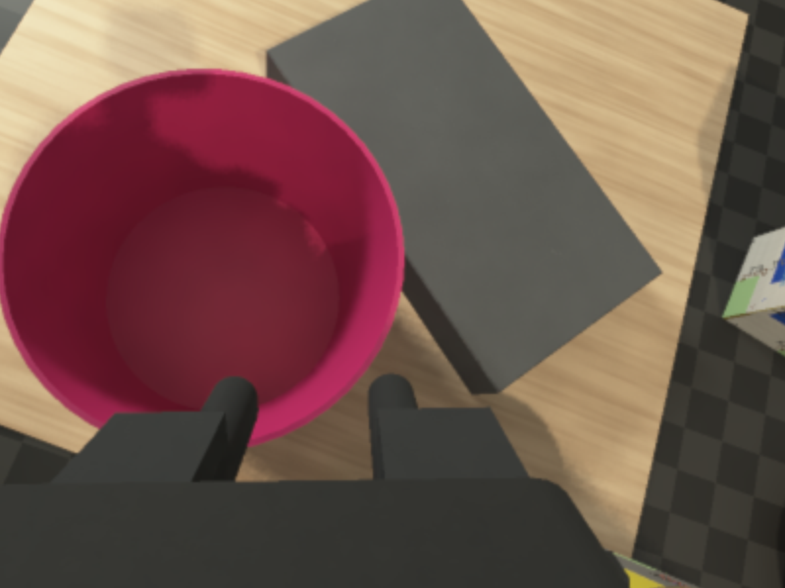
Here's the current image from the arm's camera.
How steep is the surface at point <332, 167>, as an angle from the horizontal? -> about 84 deg
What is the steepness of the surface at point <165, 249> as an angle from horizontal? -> about 0 deg
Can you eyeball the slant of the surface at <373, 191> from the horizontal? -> about 85 deg
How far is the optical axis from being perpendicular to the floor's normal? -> about 73 deg
